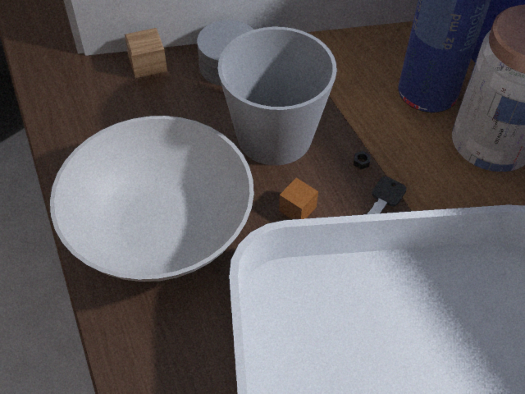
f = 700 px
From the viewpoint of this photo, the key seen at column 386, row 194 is 55.7 centimetres away.
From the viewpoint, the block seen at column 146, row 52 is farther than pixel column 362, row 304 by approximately 11.5 centimetres.
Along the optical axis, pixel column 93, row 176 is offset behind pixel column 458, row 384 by 7.4 centimetres.
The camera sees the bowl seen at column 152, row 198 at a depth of 55.2 centimetres.
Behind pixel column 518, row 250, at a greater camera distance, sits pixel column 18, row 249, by 95.2 centimetres.
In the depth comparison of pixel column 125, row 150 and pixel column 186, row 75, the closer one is pixel column 125, row 150.
